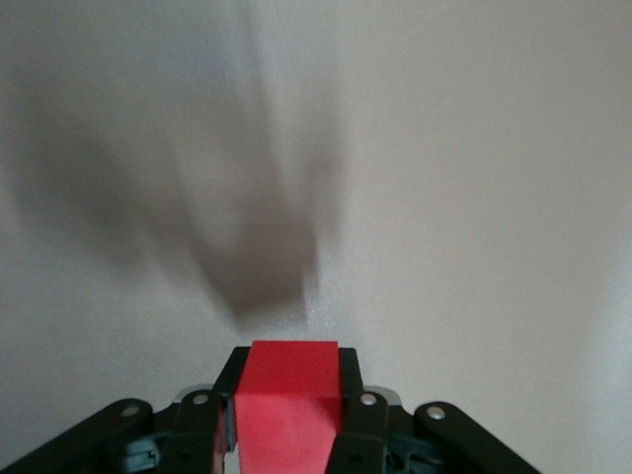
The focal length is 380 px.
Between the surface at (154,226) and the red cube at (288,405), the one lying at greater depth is the surface at (154,226).
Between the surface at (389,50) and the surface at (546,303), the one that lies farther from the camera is the surface at (546,303).
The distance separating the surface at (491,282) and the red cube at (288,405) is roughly 0.149 m.
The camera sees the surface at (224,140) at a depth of 0.164 m.
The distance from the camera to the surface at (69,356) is 0.185 m.
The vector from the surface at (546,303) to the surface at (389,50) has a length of 0.176 m.
